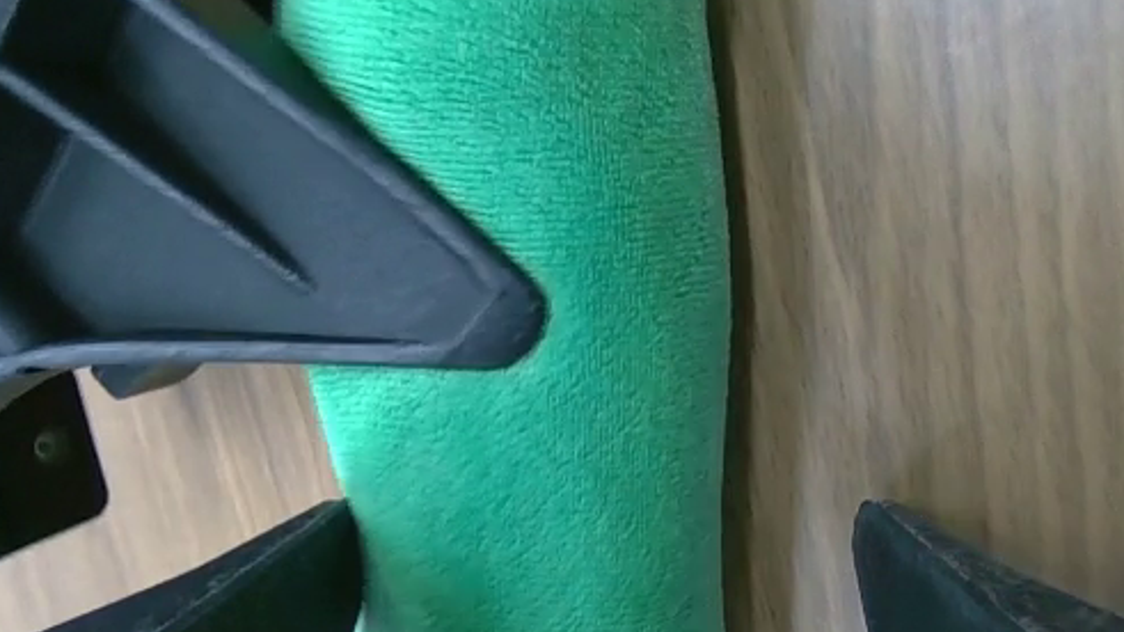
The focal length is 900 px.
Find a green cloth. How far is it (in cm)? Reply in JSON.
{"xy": [504, 10], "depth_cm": 11.0}
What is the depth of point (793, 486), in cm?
16.2
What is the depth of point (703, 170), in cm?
13.0
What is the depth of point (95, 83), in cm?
11.8
